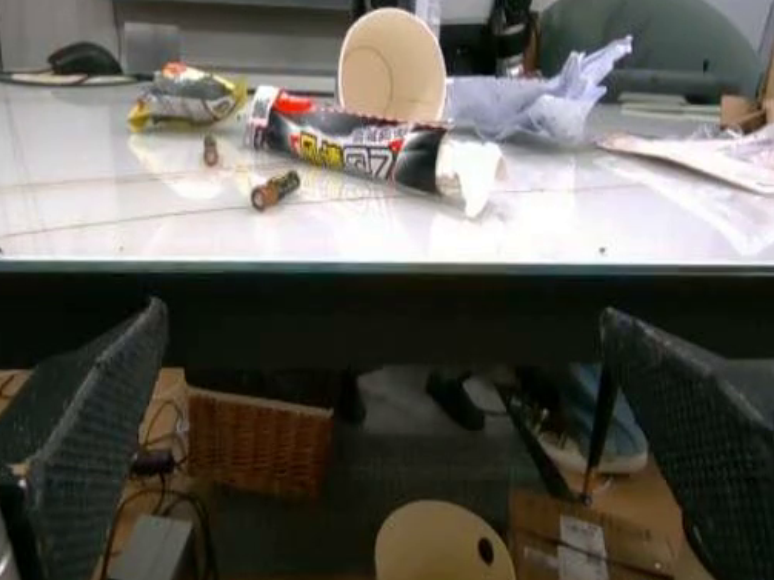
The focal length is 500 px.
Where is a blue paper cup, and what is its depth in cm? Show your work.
Location: (391, 68)
Edge pixels: (339, 66), (445, 66)
Apparent span = 445 - 339 = 106 px
True span ≈ 8.8 cm
Depth = focal length * true span / apparent span = 500 * 8.8 / 106 = 41.5 cm
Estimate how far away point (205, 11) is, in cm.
241.2
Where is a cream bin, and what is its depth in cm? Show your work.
Location: (443, 573)
Edge pixels: (376, 573), (514, 573)
Apparent span = 514 - 376 = 138 px
True span ≈ 23.1 cm
Depth = focal length * true span / apparent span = 500 * 23.1 / 138 = 83.7 cm
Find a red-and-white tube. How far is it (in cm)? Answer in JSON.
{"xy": [356, 143], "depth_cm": 33.7}
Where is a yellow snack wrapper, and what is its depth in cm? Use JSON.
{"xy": [191, 97], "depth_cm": 43.6}
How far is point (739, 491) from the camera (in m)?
0.085
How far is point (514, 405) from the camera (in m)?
1.482
